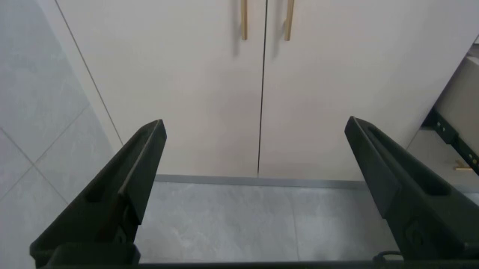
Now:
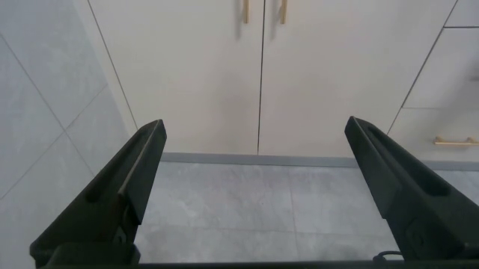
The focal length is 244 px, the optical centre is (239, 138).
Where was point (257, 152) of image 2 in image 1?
[257, 175]
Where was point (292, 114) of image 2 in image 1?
[296, 137]
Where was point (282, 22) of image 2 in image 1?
[287, 39]
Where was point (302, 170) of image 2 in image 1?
[306, 192]
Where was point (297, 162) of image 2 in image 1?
[300, 183]
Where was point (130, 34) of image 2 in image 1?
[112, 51]
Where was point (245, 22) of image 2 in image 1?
[244, 39]
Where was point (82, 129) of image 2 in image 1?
[57, 159]
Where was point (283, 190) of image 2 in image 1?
[285, 216]
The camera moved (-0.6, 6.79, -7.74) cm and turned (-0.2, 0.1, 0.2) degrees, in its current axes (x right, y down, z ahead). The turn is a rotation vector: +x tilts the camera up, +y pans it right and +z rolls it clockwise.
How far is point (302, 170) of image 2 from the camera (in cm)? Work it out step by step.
Match in image 1: (306, 192)
Lens distortion: small
Without the rotation = (306, 192) rotated by (0.2, -0.1, -0.2) degrees = (306, 191)
Parallax in y = 191 - 170 = 21 px
Pixels from centre = 191 - 138 = 53 px
Depth = (focal length * move down - pixels from centre * move ahead) / parallax = (244 * 6.79 - 53 * (-7.74)) / 21 = (1656.76 - (-410.22)) / 21 = 2066.98 / 21 = 98.4 cm
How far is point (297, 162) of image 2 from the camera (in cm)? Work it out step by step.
Match in image 1: (300, 183)
Lens distortion: small
Without the rotation = (300, 183) rotated by (0.2, -0.1, -0.2) degrees = (300, 182)
Parallax in y = 182 - 162 = 20 px
Pixels from centre = 182 - 138 = 44 px
Depth = (focal length * move down - pixels from centre * move ahead) / parallax = (244 * 6.79 - 44 * (-7.74)) / 20 = (1656.76 - (-340.56)) / 20 = 1997.32 / 20 = 99.9 cm
